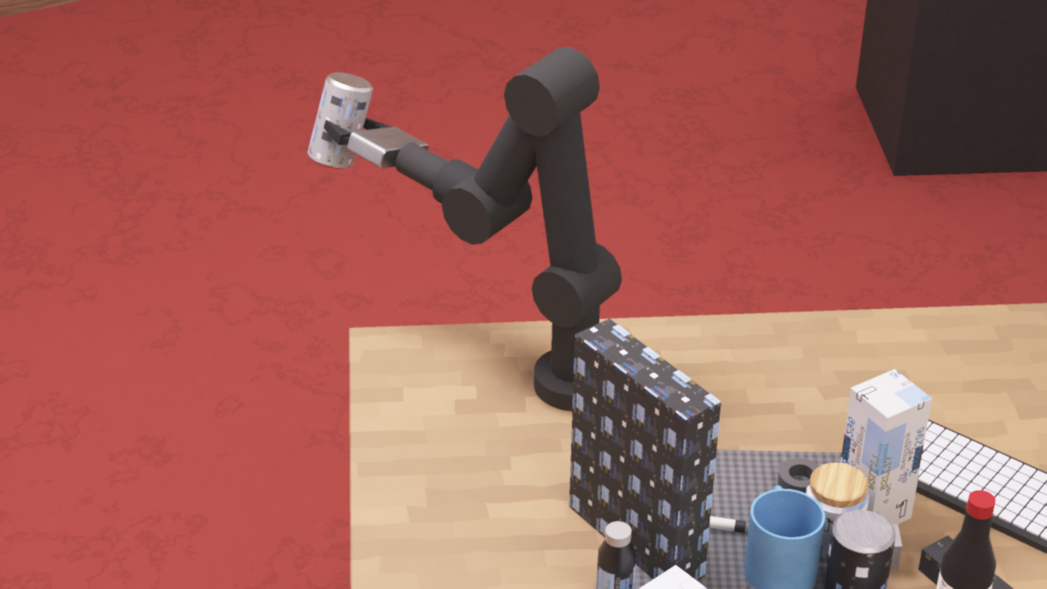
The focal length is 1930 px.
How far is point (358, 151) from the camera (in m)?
2.62
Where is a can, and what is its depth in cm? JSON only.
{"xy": [343, 113], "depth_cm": 266.0}
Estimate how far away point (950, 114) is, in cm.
423.2
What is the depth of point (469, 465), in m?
2.53
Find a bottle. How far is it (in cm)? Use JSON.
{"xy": [617, 559], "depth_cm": 226.1}
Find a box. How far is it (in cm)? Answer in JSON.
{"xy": [642, 449], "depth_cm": 227.1}
